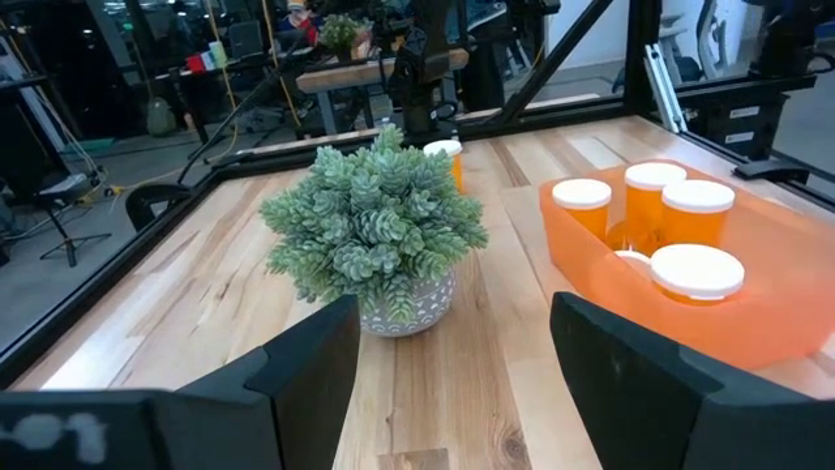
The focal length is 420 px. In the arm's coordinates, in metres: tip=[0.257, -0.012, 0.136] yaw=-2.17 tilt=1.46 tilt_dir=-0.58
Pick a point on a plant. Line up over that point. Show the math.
Plant: at (379, 235)
Going straight down, the gripper lands: below the picture
Offset right in the picture ~ -0.042 m
Offset up in the picture ~ 0.140 m
Picture right, in the arm's axes = (cos(yaw), sin(yaw)) = (cos(-2.17), sin(-2.17)) = (-0.564, -0.826)
Picture up, in the arm's axes = (-sin(yaw), cos(yaw)) = (0.826, -0.564)
Move = offset right * picture right + offset up * picture up = -0.042 * (-0.564, -0.826) + 0.140 * (0.826, -0.564) = (0.139, -0.044) m
Target = tip + move = (0.257, -0.012) + (0.139, -0.044) = (0.396, -0.056) m
Length of the move = sqrt(0.139**2 + (-0.044)**2) = 0.146 m
Lined up to begin with (within 0.02 m)? 0.146 >= 0.02, so no
